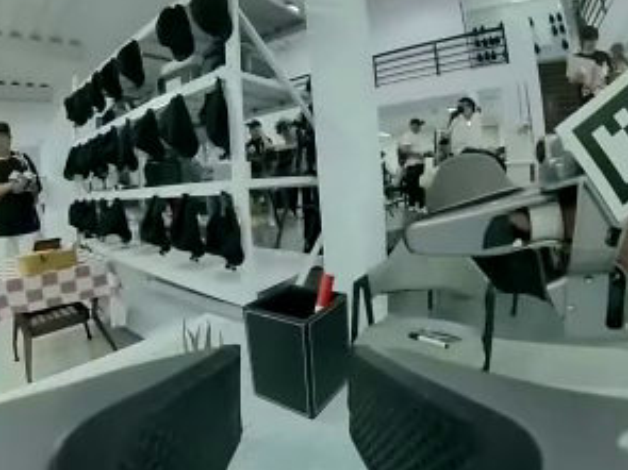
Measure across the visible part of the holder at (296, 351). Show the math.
True size ≈ 15.2 cm
Opposite edges: (295, 282), (302, 414)
Apparent size = √((302 - 295)² + (414 - 282)²) = 132 px
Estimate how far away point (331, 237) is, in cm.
141.4
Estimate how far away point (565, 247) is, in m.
0.16
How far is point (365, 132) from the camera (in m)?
1.38
